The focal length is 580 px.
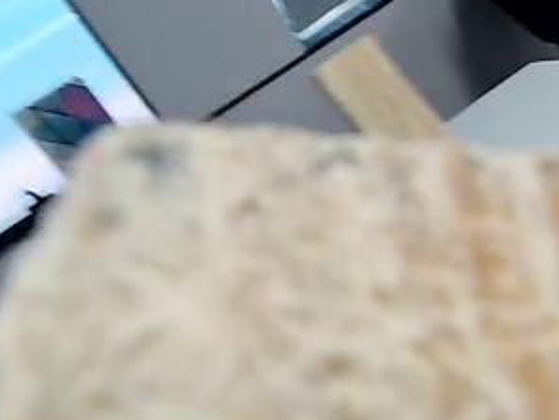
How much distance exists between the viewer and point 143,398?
5.2 cm

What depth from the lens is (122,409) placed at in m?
0.052

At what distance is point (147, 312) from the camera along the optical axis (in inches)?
2.11

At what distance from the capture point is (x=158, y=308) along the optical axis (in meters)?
0.054

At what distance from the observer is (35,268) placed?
2.28 inches

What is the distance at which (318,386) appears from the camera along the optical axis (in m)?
0.050

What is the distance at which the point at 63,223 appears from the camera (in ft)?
0.196

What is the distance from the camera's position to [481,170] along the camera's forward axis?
0.055 metres
